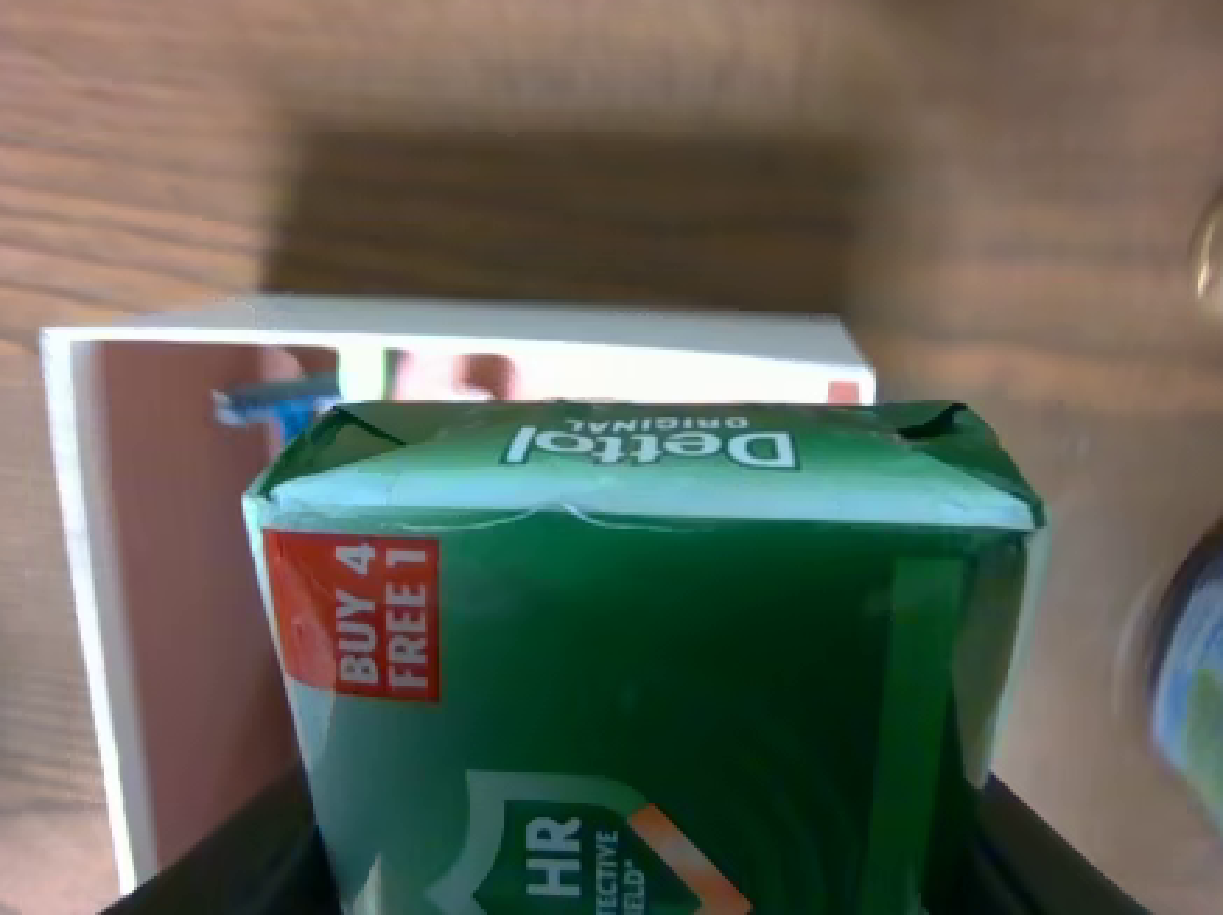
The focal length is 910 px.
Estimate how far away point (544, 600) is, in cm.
6.0
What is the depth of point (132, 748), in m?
0.24
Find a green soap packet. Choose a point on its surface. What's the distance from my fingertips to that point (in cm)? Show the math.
Where the fingertips would meet: at (638, 785), depth ≈ 9.5 cm
Green soap packet: at (645, 619), depth ≈ 6.0 cm
Forward = object depth − fingertip depth = 6.0 − 9.5 = -3.5 cm
Right of the fingertips ≈ 0.0 cm
Down from the fingertips ≈ -2.4 cm
Straight-line distance = √(forward² + right² + down²) = √((-3.5)² + 0.0² + (-2.4)²) = 4.2 cm
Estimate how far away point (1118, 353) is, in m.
0.27
